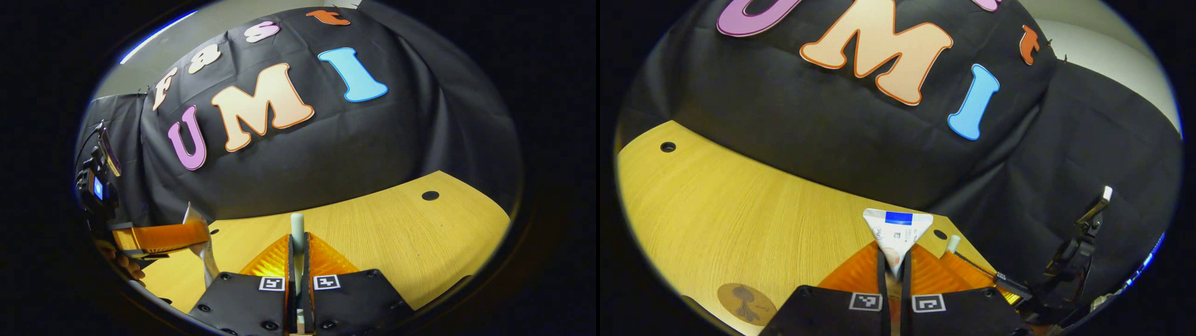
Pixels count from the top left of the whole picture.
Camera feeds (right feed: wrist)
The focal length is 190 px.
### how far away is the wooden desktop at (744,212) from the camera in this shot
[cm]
26.9 centimeters from the camera.

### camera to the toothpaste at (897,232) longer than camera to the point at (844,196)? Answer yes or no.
No.

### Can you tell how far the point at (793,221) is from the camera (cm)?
It's 34.1 centimeters away.

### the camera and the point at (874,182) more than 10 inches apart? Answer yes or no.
Yes.

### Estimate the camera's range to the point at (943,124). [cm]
57.9 centimeters from the camera.

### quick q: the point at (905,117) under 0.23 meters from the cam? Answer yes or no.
No.

